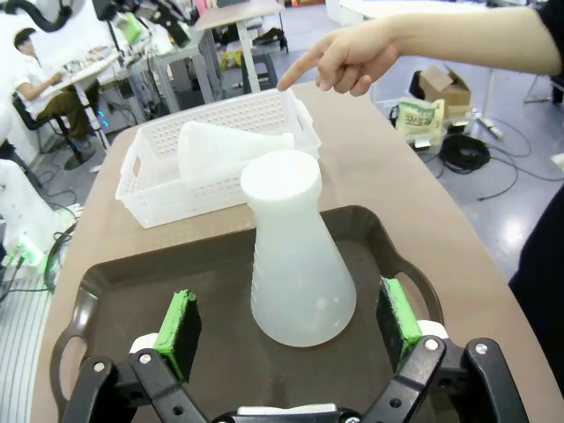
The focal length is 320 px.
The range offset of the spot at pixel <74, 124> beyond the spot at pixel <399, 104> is 0.7 metres.
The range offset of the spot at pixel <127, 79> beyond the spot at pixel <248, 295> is 1.8 metres.
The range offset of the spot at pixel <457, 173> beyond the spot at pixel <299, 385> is 1.5 metres.
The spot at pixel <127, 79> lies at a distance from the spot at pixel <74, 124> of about 0.8 metres.
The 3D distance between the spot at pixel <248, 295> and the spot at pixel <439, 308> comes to 0.2 metres.
